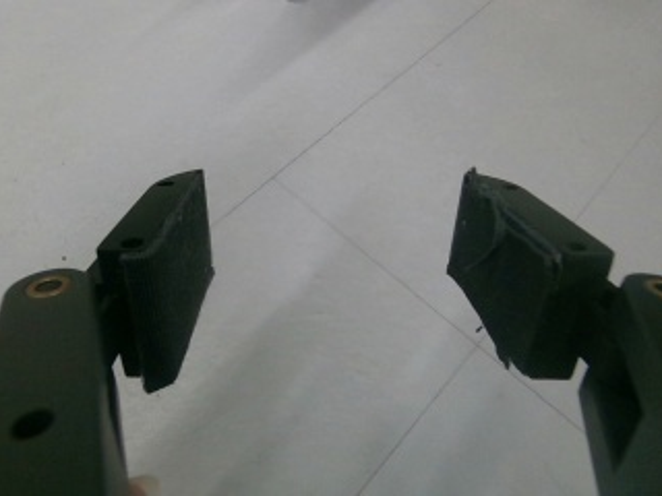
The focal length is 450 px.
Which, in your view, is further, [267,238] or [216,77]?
[216,77]

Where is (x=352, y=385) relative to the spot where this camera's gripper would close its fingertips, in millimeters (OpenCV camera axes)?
(9, 47, 30)

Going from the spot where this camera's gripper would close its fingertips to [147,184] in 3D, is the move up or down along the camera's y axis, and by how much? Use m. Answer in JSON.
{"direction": "up", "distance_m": 0.020}

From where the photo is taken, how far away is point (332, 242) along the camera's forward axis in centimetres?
16.1

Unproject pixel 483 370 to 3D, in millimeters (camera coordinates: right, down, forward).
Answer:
(47, 38, 143)

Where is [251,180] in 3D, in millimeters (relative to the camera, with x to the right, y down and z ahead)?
(-31, -26, 171)

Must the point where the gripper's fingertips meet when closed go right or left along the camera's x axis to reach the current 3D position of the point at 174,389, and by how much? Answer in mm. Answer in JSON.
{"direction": "left", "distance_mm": 45}

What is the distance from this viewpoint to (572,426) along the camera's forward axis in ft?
0.447

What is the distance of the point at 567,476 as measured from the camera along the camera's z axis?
0.424ft

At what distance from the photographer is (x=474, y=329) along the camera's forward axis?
0.149 m

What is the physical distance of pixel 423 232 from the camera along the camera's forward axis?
0.540 feet

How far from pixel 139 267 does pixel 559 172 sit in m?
0.162

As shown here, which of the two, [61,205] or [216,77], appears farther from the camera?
[216,77]

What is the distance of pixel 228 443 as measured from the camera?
0.419ft

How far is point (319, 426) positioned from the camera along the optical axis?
13.2 centimetres

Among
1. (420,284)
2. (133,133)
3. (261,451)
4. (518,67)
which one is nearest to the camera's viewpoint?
(261,451)

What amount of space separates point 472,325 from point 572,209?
62mm

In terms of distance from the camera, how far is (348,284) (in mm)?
154

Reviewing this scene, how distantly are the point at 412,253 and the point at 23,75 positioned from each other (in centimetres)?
18.6

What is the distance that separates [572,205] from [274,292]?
0.376 feet

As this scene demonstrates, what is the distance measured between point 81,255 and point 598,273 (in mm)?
151

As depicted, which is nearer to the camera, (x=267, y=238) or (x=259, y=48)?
(x=267, y=238)

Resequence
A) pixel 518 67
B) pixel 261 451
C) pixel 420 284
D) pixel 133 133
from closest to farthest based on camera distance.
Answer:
pixel 261 451 → pixel 420 284 → pixel 133 133 → pixel 518 67

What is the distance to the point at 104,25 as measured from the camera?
20.8 cm

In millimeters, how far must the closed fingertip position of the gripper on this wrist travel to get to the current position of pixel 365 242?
56

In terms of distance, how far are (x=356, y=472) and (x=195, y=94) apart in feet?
0.522

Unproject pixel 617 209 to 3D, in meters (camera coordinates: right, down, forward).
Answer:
(0.106, -0.014, 0.173)
